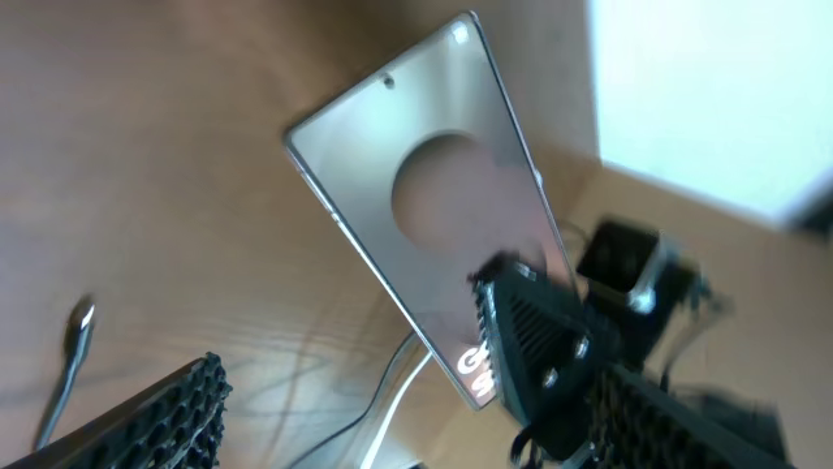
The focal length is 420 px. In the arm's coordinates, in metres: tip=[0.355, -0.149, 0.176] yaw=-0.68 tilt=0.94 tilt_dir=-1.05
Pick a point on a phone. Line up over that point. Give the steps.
Phone: at (409, 154)
Where the gripper would land: (76, 124)
Offset right in the picture ≈ 0.058 m
Offset up in the picture ≈ 0.012 m (measured in the arm's xy plane; from this camera angle, the point appears below the landing spot)
Picture right, in the arm's axes = (cos(yaw), sin(yaw)) = (cos(-0.68), sin(-0.68)) = (0.778, -0.629)
Picture up, in the arm's axes = (-sin(yaw), cos(yaw)) = (0.629, 0.778)
Move = offset right × picture right + offset up × picture up = 0.058 × (0.778, -0.629) + 0.012 × (0.629, 0.778) = (0.053, -0.027) m
New position = tip + move = (0.355, -0.149) + (0.053, -0.027) = (0.408, -0.176) m
Length of the move = √(0.053² + (-0.027)²) = 0.059 m
Lined up before moving (within 0.02 m)? 0.059 ≥ 0.02, so no
